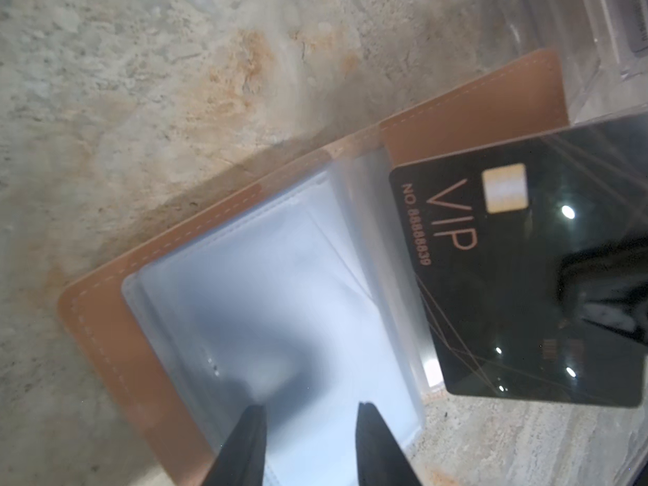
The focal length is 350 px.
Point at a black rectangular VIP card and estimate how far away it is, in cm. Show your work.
Position in the image: (501, 208)
Opposite edges: (523, 138), (578, 402)
Apparent size = √((578 − 523)² + (402 − 138)²) = 270 px
Actual size ≈ 8.3 cm
Depth = focal length × actual size / apparent size = 350 × 8.3 / 270 = 10.8 cm
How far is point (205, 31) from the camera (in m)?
0.094
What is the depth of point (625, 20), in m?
0.156
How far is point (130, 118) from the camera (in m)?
0.087
